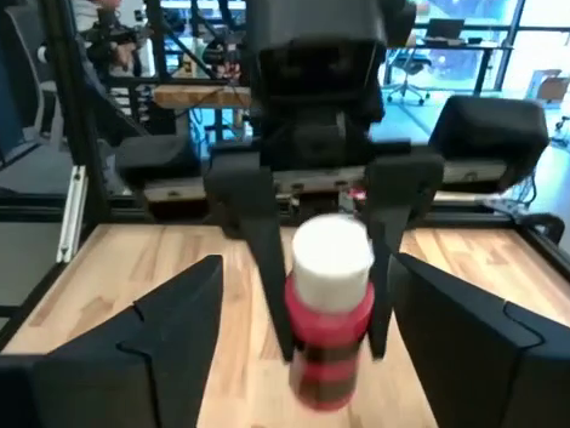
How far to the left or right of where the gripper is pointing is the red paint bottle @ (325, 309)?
right 5mm
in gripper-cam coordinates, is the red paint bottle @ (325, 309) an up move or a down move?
down
